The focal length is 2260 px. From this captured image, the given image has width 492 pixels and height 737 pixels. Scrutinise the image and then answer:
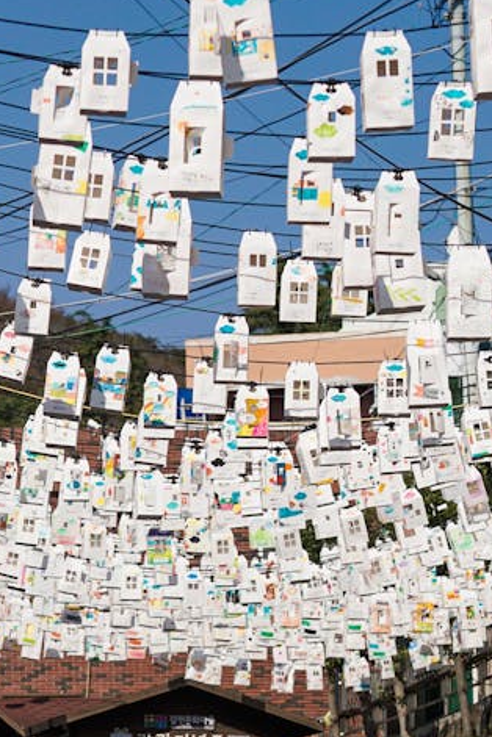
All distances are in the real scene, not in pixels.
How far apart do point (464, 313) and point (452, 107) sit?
143 inches

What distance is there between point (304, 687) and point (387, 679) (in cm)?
932

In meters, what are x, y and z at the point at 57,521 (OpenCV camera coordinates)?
(-2.28, 1.85, 27.19)

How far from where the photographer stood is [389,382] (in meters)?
20.0

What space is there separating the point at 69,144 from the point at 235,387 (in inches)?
275

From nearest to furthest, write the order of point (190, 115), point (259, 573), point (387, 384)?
point (190, 115) < point (387, 384) < point (259, 573)

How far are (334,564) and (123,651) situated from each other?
6578mm

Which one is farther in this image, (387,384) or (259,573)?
(259,573)

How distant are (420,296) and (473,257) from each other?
5.44ft

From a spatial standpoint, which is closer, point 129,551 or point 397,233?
point 397,233

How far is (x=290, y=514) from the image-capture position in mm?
27216

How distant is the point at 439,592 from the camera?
30.4m

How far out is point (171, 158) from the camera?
12.8 metres

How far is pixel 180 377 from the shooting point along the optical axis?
60.2 meters

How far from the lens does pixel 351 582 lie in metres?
30.2

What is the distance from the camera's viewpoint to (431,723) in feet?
166

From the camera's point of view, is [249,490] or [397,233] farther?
[249,490]

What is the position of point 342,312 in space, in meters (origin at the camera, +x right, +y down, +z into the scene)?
(0.70, -0.40, 16.47)

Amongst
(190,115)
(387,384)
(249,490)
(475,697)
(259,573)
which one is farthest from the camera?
(475,697)

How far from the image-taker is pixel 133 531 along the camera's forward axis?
2956 centimetres

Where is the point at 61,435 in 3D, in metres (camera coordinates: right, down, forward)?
(-1.67, 0.61, 20.47)

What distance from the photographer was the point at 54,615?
3537 centimetres

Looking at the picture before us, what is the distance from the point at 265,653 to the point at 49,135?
2574cm
